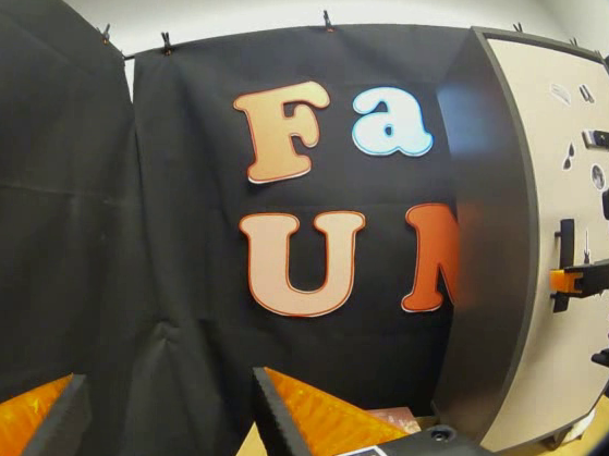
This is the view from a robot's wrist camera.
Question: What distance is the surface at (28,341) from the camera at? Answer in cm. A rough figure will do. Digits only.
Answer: 41

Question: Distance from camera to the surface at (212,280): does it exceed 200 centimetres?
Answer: Nope

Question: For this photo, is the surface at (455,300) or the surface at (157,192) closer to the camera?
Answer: surface at (455,300)

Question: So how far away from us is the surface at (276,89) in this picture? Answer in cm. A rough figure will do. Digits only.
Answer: 102

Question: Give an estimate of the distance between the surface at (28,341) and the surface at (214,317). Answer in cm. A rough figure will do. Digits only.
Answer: 61

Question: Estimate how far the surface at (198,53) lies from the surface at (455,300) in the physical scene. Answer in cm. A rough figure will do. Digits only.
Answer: 116

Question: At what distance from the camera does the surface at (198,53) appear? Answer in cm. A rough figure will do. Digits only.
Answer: 104

